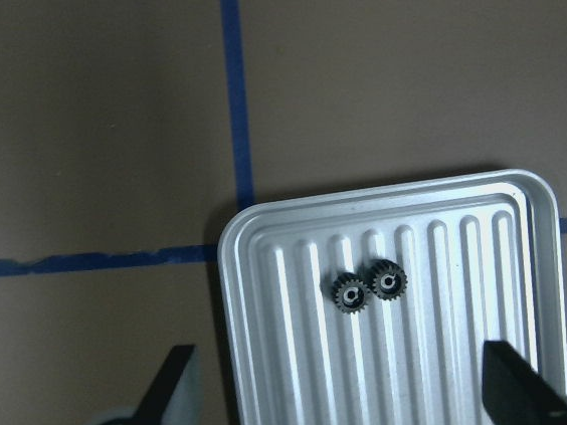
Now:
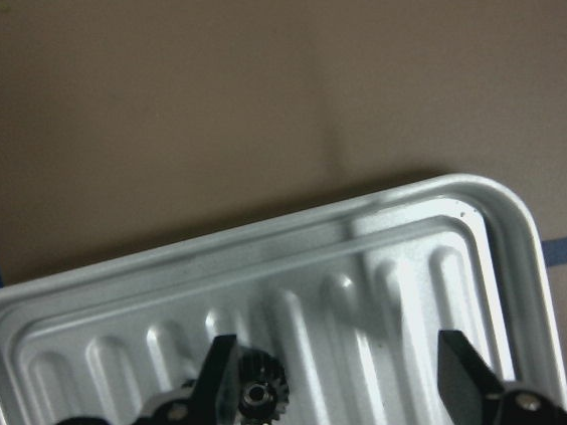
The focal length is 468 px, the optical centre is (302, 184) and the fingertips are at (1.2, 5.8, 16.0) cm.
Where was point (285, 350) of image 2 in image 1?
[403, 260]
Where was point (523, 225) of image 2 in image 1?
[550, 206]
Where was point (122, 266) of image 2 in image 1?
[319, 200]
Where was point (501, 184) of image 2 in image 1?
[541, 179]
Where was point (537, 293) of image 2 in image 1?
[553, 246]
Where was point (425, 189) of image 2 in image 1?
[497, 175]
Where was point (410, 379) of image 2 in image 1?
[472, 286]
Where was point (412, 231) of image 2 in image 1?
[485, 200]
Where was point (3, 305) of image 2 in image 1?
[257, 215]
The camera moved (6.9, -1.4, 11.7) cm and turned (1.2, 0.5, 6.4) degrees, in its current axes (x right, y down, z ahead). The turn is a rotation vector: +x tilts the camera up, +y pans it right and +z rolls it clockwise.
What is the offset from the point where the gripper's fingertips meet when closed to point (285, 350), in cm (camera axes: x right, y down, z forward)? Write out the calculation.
Match in image 1: (403, 260)
Lens distortion: small
Corrected for the turn = (403, 260) rotated by (-1.2, -0.5, -6.4) degrees = (407, 258)
Disparity in x = 407 - 285 = 122 px
Pixels from centre = 407 - 302 = 105 px
Depth = (focal length · move right - pixels from centre · move ahead) / disparity = (468 · 6.9 - 105 · 11.7) / 122 = (3229.2 - 1228.5) / 122 = 2000.7 / 122 = 16.4 cm
Right of the camera = (x - centre x) · depth / focal length = (285 - 302) · 16.4 / 468 = -0.6 cm
Down from the camera = (y - centre y) · depth / focal length = (350 - 184) · 16.4 / 468 = 5.8 cm
From the fingertips = (right, down, depth) - fingertips = (-0.6, 5.8, 16.4) - (1.2, 5.8, 16.0) = (-1.8, 0.0, 0.4) cm
Is that point where the fingertips would close? yes
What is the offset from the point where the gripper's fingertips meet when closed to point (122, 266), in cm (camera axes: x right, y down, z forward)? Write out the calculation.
Match in image 1: (319, 200)
Lens distortion: small
Corrected for the turn = (319, 200) rotated by (-1.2, -0.5, -6.4) degrees = (317, 208)
Disparity in x = 317 - 122 = 195 px
Pixels from centre = 317 - 302 = 15 px
Depth = (focal length · move right - pixels from centre · move ahead) / disparity = (468 · 6.9 - 15 · 11.7) / 195 = (3229.2 - 175.5) / 195 = 3053.7 / 195 = 15.7 cm
Right of the camera = (x - centre x) · depth / focal length = (122 - 302) · 15.7 / 468 = -6.0 cm
Down from the camera = (y - centre y) · depth / focal length = (266 - 184) · 15.7 / 468 = 2.8 cm
From the fingertips = (right, down, depth) - fingertips = (-6.0, 2.8, 15.7) - (1.2, 5.8, 16.0) = (-7.2, -3.0, -0.3) cm
Is that point where the fingertips would close? no
